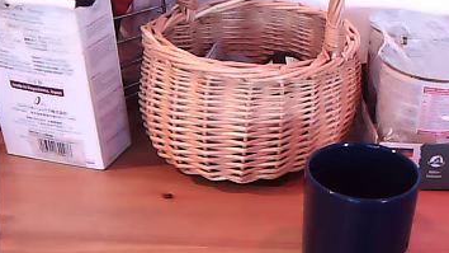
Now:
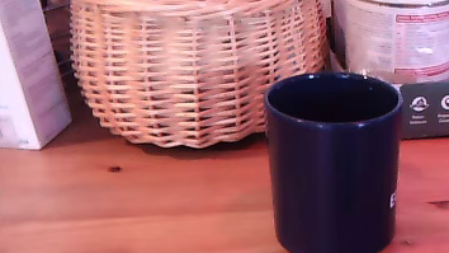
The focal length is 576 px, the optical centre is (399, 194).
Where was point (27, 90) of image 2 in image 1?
[99, 120]
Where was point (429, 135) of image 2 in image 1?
[442, 188]
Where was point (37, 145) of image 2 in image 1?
[101, 166]
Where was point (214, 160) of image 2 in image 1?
[253, 195]
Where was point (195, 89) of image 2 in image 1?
[245, 137]
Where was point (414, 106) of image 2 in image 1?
[431, 162]
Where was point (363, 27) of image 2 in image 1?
[394, 92]
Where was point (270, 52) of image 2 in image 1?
[312, 108]
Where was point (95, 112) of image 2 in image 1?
[155, 144]
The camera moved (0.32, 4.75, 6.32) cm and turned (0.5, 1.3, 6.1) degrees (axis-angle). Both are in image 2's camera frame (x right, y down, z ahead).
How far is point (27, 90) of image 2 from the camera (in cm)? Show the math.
In image 1: (99, 120)
Lens distortion: small
With the camera's turn undone = (99, 120) rotated by (-0.5, -1.3, -6.1) degrees = (76, 158)
Disparity in y = 158 - 90 = 68 px
Pixels from centre = 158 - 194 = -36 px
Depth = (focal length * move down - pixels from centre * move ahead) / disparity = (576 * 4.75 - (-36) * 6.32) / 68 = (2736 - (-227.52)) / 68 = 2963.52 / 68 = 43.6 cm
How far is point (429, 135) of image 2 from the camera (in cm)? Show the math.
In image 1: (442, 188)
Lens distortion: small
With the camera's turn undone = (442, 188) rotated by (-0.5, -1.3, -6.1) degrees = (428, 189)
Disparity in y = 189 - 135 = 54 px
Pixels from centre = 189 - 194 = -5 px
Depth = (focal length * move down - pixels from centre * move ahead) / disparity = (576 * 4.75 - (-5) * 6.32) / 54 = (2736 - (-31.6)) / 54 = 2767.6 / 54 = 51.3 cm
